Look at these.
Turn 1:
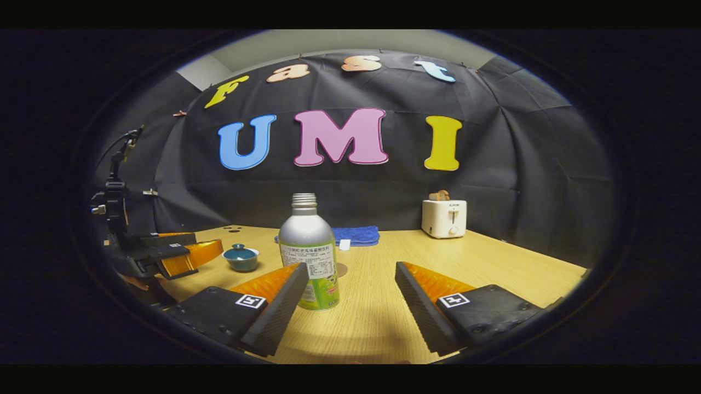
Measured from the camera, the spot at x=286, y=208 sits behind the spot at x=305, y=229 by 21.7 inches.
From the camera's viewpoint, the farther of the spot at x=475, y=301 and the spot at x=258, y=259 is the spot at x=258, y=259.
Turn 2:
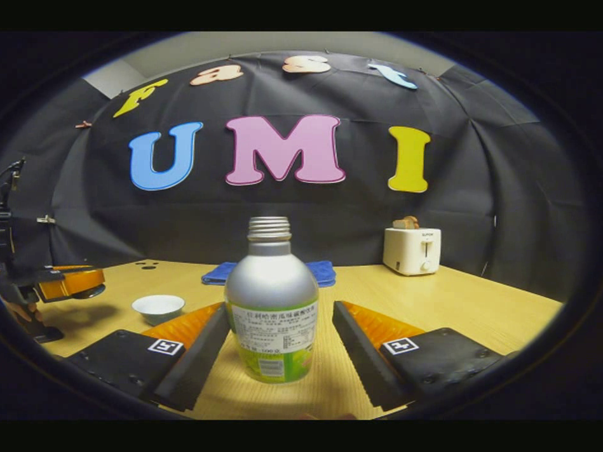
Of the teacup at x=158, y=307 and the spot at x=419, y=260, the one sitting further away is the spot at x=419, y=260.
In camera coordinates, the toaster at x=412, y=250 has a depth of 18.9 inches.
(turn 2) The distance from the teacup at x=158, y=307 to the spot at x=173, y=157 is 21.4 inches.
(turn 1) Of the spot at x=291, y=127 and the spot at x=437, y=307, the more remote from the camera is the spot at x=291, y=127.
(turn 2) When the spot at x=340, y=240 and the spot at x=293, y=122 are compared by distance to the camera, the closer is the spot at x=293, y=122.
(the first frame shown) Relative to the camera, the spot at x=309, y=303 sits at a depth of 7.2 inches.
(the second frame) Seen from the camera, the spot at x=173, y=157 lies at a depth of 21.0 inches.
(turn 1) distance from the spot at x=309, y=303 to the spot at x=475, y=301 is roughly 7.6 inches
